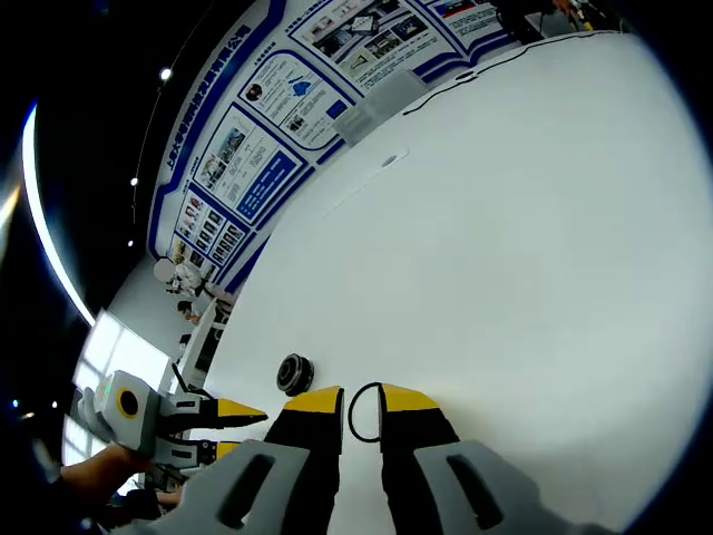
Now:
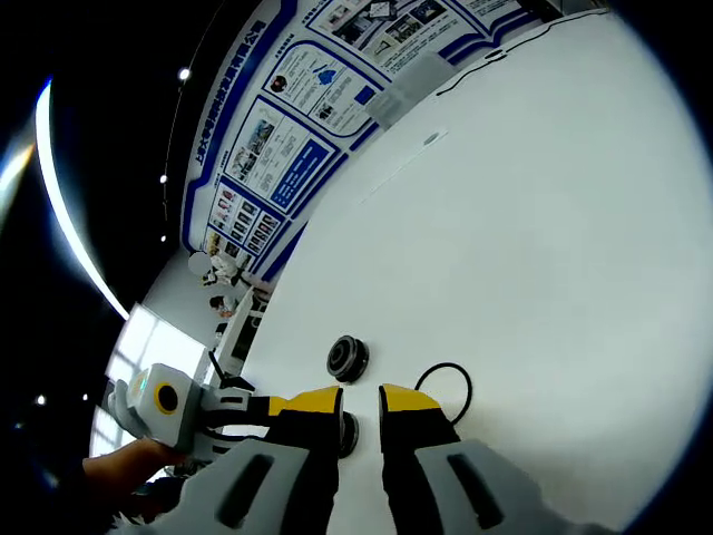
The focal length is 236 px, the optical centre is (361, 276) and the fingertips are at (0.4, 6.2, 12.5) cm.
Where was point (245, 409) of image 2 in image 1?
[198, 412]
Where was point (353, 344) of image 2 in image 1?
[299, 362]
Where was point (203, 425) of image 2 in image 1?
[164, 431]
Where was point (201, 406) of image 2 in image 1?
[159, 411]
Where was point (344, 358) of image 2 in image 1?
[291, 374]
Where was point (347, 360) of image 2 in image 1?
[293, 376]
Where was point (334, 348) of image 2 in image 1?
[283, 364]
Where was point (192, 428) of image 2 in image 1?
[153, 433]
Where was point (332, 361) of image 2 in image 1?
[281, 377]
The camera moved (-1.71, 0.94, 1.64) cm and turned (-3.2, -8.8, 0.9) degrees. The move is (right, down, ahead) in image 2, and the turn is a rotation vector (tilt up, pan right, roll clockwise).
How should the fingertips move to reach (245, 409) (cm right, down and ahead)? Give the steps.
Match in image 1: (198, 412)
Lens distortion: too large to triangulate
Depth ≈ 16.6 cm
Right of the camera ≈ -10.2 cm
Down from the camera ≈ 11.8 cm
Offset = (right, down, depth) - fingertips = (-10.2, 11.8, 16.6) - (0.4, 6.2, 12.5) = (-10.6, 5.6, 4.1) cm
Is that point where the fingertips would close? no
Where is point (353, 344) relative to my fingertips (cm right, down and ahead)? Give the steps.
Match in image 1: (299, 362)
Lens distortion: too large to triangulate
Depth ≈ 20.2 cm
Right of the camera ≈ -0.6 cm
Down from the camera ≈ 6.1 cm
Offset = (right, down, depth) - fingertips = (-0.6, 6.1, 20.2) - (0.4, 6.2, 12.5) = (-1.0, -0.1, 7.7) cm
Is that point where the fingertips would close? no
